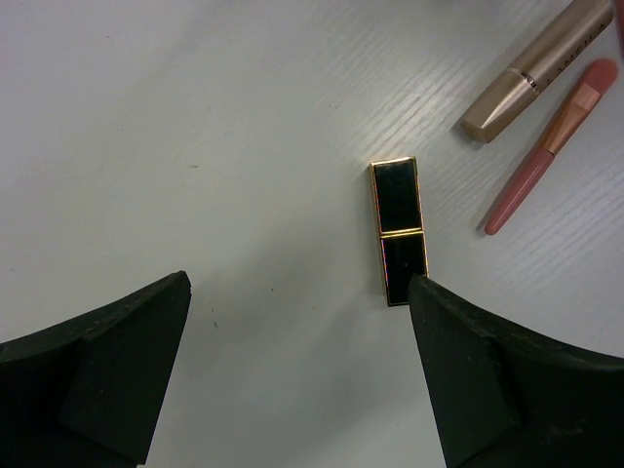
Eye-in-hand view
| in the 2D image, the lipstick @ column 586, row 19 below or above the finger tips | above |
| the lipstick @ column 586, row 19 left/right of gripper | right |
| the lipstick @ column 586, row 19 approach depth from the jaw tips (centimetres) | 11 |
